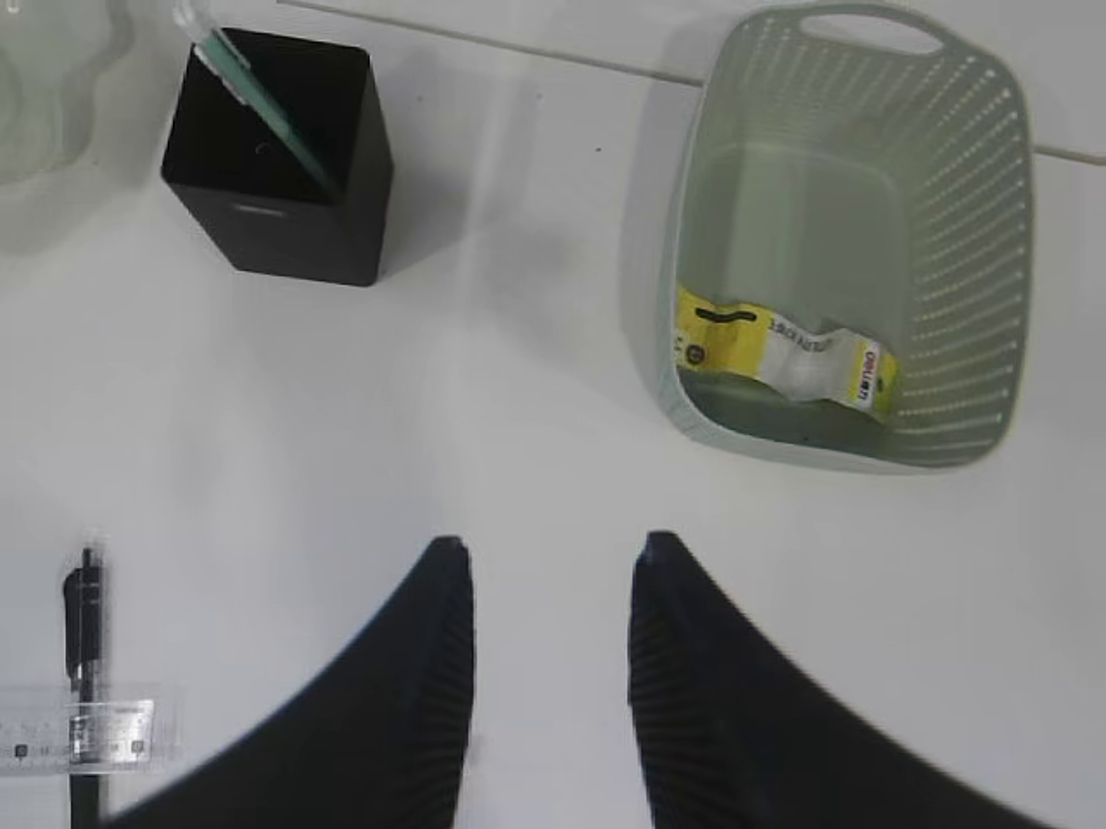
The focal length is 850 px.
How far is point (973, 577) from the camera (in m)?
0.429
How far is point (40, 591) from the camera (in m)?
0.403
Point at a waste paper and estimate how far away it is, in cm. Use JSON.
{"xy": [787, 351], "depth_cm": 43.9}
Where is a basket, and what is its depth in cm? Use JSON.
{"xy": [994, 261], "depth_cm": 39.6}
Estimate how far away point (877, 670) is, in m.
0.416
